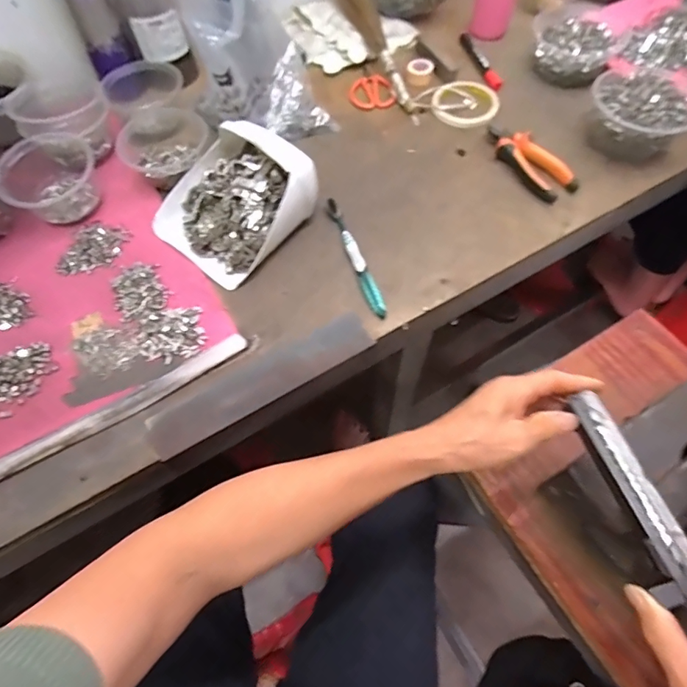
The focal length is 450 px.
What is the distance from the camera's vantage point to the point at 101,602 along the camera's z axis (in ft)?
0.915

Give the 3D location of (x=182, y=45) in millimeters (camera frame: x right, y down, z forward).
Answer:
(-241, -444, 677)

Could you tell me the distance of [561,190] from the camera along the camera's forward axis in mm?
592

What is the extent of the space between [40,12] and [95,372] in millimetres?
625

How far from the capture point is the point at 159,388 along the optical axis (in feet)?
1.557

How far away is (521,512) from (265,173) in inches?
18.46

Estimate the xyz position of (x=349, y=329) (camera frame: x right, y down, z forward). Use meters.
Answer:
(0.007, -0.015, 0.506)

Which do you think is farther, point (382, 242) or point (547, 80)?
point (547, 80)

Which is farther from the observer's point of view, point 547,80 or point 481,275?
point 547,80

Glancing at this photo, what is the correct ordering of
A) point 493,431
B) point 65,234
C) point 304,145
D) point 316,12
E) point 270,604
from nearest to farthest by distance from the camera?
point 493,431 < point 65,234 < point 304,145 < point 316,12 < point 270,604

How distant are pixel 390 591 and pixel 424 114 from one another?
64.7 cm

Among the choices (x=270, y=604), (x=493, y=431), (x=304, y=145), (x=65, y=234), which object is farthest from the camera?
(x=270, y=604)

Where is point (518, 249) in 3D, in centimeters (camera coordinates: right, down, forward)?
(21.5, -11.5, 55.7)

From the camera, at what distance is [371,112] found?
26.80 inches

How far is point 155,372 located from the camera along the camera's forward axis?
479mm

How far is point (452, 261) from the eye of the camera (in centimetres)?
54.6

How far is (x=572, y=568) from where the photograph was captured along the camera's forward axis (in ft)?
1.395

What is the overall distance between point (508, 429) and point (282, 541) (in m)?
0.188

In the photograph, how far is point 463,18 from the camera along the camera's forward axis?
80.0 cm

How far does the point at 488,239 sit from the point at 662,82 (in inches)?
12.45

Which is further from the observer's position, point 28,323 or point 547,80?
point 547,80

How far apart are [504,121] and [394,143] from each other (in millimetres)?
163

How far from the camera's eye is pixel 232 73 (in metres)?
0.563
